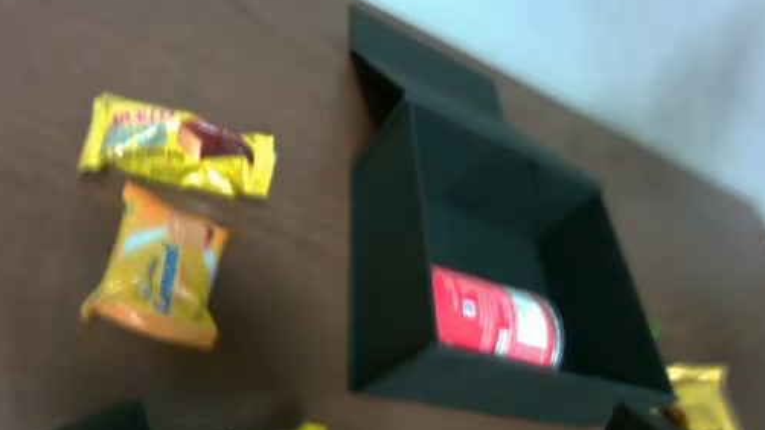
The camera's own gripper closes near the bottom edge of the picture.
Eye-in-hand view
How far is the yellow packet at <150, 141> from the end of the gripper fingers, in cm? 23.3 cm
